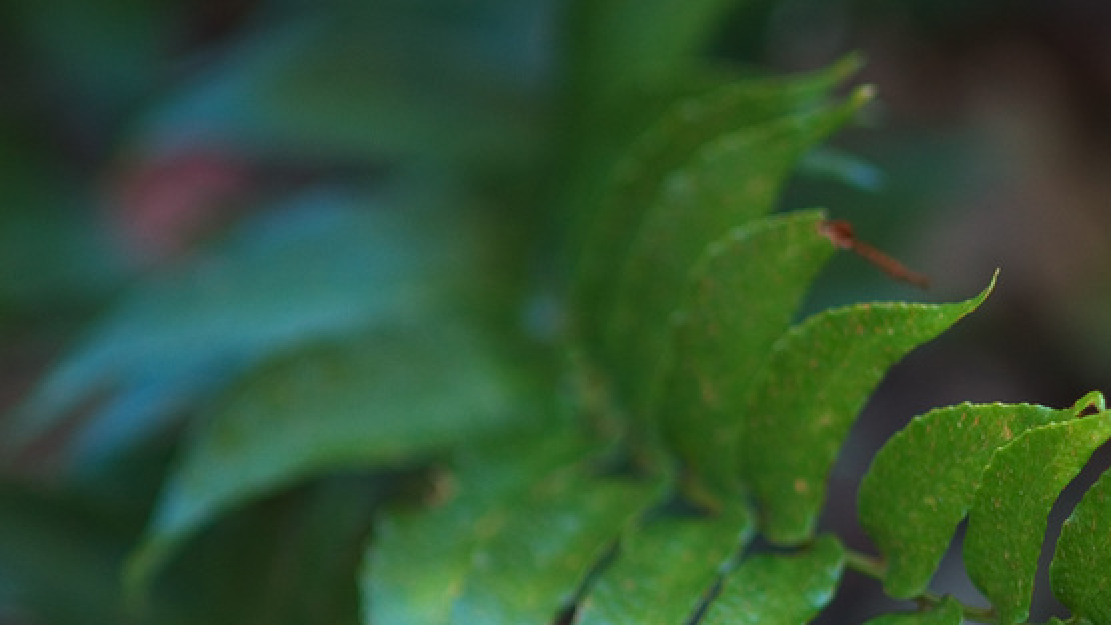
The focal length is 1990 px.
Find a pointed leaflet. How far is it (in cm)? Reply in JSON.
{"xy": [336, 422], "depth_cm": 27.1}
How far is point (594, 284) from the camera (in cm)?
27.5
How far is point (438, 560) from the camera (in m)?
0.254
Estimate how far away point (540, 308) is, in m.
0.313
